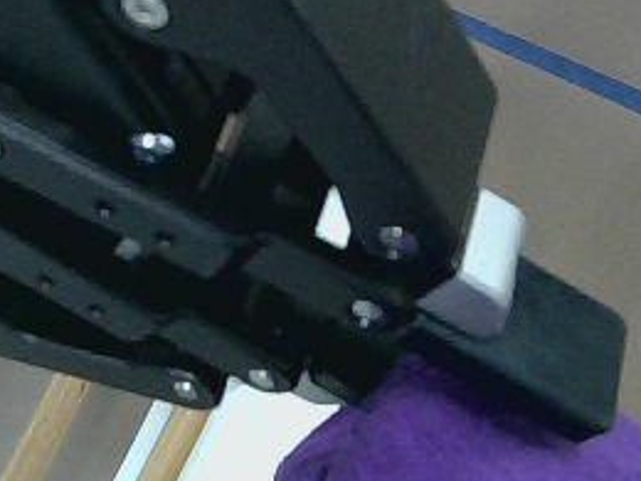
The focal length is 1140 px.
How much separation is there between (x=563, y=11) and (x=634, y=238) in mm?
119

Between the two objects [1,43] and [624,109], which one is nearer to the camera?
[1,43]

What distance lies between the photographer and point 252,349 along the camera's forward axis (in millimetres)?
192

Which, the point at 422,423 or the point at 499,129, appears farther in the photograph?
the point at 499,129

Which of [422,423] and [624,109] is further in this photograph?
[624,109]

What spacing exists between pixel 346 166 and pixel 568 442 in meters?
0.069

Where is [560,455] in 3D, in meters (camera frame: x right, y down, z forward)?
(0.039, 0.035, 0.190)

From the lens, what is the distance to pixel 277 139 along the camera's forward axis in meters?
0.169

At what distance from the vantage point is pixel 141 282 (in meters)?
0.187

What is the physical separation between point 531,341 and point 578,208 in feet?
1.159

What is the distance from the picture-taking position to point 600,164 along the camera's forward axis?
0.529m

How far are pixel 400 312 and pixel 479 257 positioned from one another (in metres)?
0.014

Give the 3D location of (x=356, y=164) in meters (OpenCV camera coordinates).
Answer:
(0.005, -0.010, 0.152)

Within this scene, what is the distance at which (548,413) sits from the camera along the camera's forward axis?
0.185 m

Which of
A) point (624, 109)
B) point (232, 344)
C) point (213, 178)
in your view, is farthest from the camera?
point (624, 109)

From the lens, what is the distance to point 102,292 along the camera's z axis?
18.5 centimetres

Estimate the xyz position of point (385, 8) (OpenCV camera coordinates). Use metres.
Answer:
(0.009, -0.030, 0.149)

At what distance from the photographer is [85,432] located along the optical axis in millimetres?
625

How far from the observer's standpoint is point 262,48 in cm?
13.7

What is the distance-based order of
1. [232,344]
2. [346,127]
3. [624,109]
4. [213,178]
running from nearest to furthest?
[346,127], [213,178], [232,344], [624,109]

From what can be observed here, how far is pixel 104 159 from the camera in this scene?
0.160 metres

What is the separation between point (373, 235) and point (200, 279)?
0.038 m

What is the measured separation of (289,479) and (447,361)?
2.02 inches
